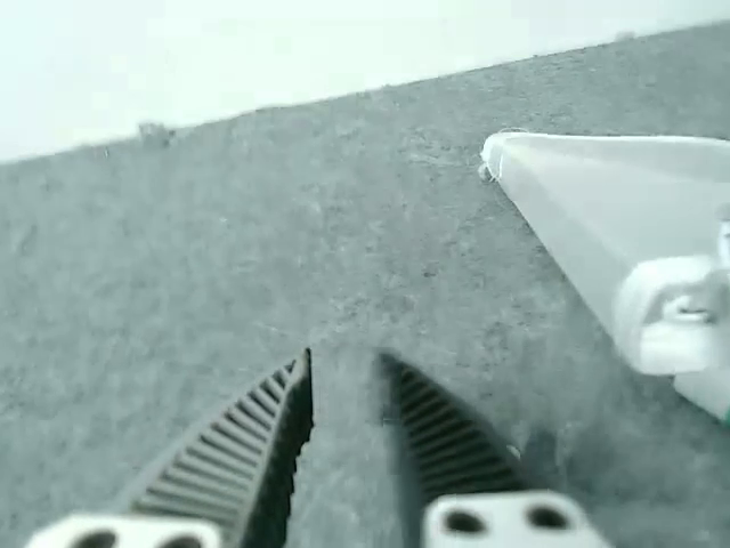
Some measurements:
The camera is separated from pixel [522, 50] by 43 centimeters.
The range offset of pixel [497, 57] beyond pixel [118, 437] is 18 centimeters.
The camera is separated from pixel [204, 273] by 31 centimeters.
The distance between the lens and pixel [413, 172] is 34 centimeters.
